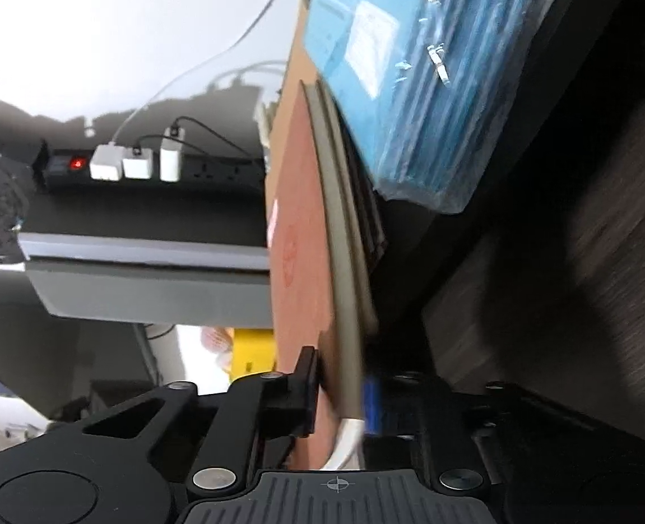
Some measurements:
Estimate the camera's range to the spot at (422, 477). I need it in centimeters.
roughly 5.9 cm

Estimate the distance that separates the blue packet at (418, 50) and the spot at (490, 58). I need it in centimeters.
roughly 1.8 cm

Range to the spot at (634, 136), in centimeters?
roughly 18.4 cm

